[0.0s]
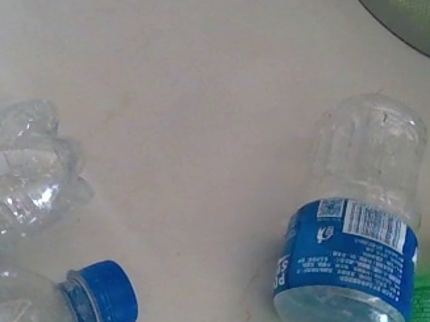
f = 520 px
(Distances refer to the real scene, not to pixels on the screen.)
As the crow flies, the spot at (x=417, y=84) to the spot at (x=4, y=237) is 311 mm.
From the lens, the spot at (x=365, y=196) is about 239 mm away.
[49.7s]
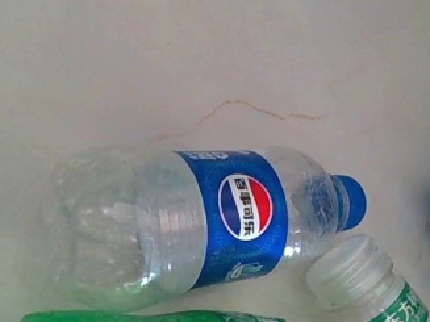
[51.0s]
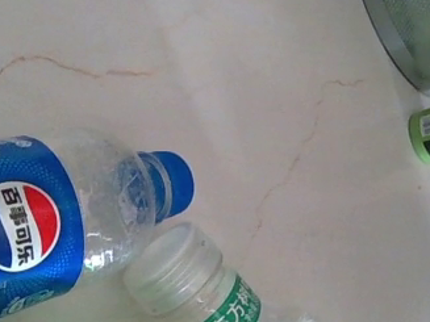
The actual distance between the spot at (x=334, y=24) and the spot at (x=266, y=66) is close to 112 mm.
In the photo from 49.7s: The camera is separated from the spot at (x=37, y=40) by 245 mm.
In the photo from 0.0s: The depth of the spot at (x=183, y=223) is 269 mm.
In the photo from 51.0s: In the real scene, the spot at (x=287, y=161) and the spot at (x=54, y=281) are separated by 204 mm, point to point.
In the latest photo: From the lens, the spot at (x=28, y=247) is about 151 mm away.
